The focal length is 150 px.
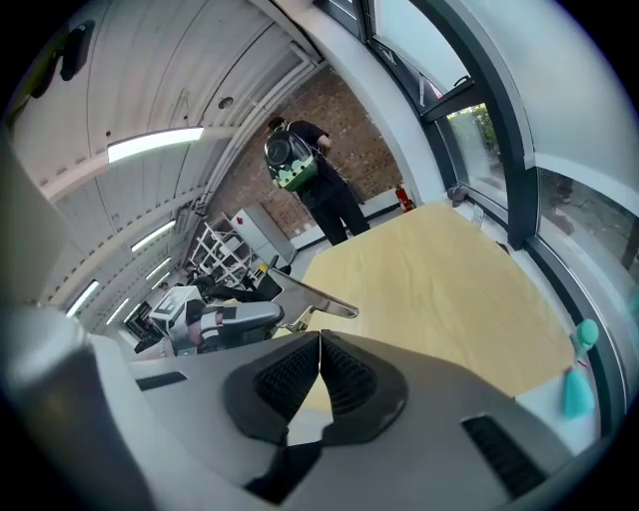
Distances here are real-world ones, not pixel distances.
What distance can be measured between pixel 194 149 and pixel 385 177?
132.64 inches

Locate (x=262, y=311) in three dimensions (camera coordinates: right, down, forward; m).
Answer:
(-0.072, 0.072, 0.178)

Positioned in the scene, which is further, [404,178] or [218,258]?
[218,258]

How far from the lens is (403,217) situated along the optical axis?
1.748 feet

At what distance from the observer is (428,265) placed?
300 millimetres

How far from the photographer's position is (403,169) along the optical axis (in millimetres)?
1515

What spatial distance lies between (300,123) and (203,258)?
5.192 metres

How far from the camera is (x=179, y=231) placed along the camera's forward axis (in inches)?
143.28

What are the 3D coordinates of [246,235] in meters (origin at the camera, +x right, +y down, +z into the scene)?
(-1.563, -0.423, 3.031)

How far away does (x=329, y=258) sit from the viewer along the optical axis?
0.651m

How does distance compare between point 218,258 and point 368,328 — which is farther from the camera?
point 218,258

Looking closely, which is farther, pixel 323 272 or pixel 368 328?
pixel 323 272

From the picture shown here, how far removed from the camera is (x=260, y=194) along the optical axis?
9.919 ft

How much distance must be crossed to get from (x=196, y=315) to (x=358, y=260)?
456 millimetres

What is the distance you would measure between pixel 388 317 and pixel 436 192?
147.6 cm

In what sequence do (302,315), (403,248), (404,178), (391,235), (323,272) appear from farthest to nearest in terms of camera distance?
(404,178), (323,272), (391,235), (403,248), (302,315)

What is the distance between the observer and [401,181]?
2.135 m

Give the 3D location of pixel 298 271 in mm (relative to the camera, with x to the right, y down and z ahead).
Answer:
(-385, 312, 2704)

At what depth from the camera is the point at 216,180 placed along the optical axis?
9.073 feet

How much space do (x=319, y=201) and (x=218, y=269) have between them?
4520 mm

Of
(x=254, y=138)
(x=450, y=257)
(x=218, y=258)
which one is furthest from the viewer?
(x=218, y=258)

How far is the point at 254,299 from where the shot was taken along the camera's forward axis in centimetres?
130.4

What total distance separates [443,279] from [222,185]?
425.3 centimetres
